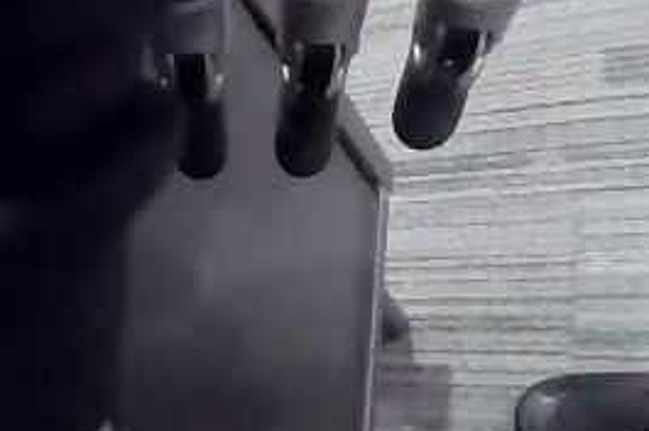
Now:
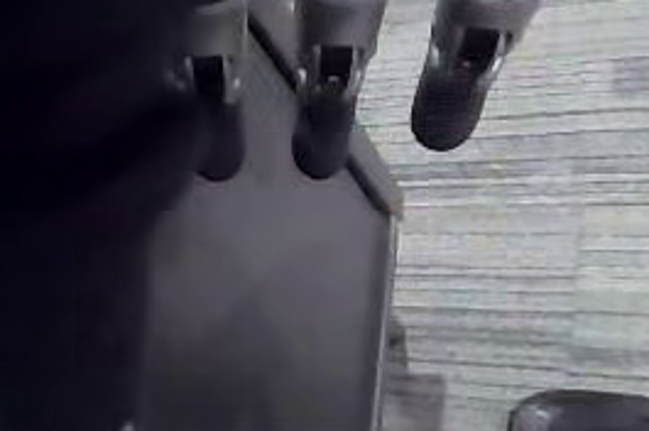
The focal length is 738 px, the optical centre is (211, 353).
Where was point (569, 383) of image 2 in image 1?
[575, 366]
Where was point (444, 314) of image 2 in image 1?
[447, 304]
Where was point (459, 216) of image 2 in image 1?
[458, 208]
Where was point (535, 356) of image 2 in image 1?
[539, 341]
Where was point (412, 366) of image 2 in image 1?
[417, 357]
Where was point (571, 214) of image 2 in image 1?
[569, 200]
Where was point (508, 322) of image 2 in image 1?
[510, 309]
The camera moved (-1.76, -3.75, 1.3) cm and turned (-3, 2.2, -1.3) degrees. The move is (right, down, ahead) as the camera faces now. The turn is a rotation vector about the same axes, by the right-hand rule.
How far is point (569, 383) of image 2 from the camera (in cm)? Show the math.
Same point in image 1: (575, 366)
Lens distortion: small
With the camera's turn undone = (575, 366) rotated by (3, -2.2, 1.3) degrees = (541, 335)
Disparity in y = 335 − 383 = -48 px
Pixels from centre = 335 − 353 = -18 px
Depth = (focal length × move down − pixels from centre × move ahead) ÷ disparity = (738 × (-3.75) − (-18) × 1.3) ÷ (-48) = (-2767.5 − (-23.4)) ÷ (-48) = -2744.1 ÷ (-48) = 57.2 cm
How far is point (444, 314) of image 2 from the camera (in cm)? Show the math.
Same point in image 1: (447, 304)
Lens distortion: small
With the camera's turn undone = (447, 304) rotated by (3, -2.2, 1.3) degrees = (419, 271)
Disparity in y = 271 − 314 = -43 px
Pixels from centre = 271 − 353 = -82 px
Depth = (focal length × move down − pixels from centre × move ahead) ÷ disparity = (738 × (-3.75) − (-82) × 1.3) ÷ (-43) = (-2767.5 − (-106.6)) ÷ (-43) = -2660.9 ÷ (-43) = 61.9 cm
